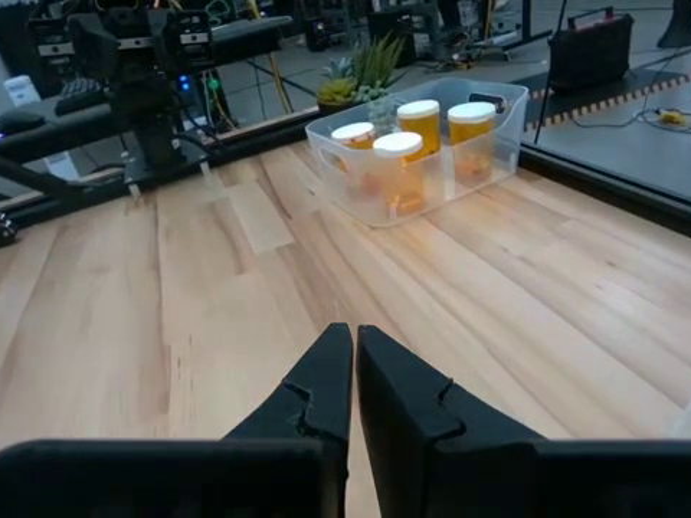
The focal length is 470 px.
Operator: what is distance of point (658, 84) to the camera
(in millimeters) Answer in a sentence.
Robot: The range from the camera to point (658, 84) is 3210 mm.
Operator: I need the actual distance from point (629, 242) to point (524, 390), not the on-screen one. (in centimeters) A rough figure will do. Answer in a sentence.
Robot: The 3D distance between point (629, 242) and point (524, 390) comes to 18 cm.
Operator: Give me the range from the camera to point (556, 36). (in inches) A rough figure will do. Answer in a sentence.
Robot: From the lens, point (556, 36) is about 124 in away.
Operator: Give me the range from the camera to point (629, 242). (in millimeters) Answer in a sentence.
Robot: Seen from the camera, point (629, 242) lies at a depth of 367 mm.
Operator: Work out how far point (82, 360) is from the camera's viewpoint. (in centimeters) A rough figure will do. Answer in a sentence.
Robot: Looking through the camera, point (82, 360) is about 35 cm away.
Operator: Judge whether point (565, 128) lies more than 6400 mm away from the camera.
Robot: No.
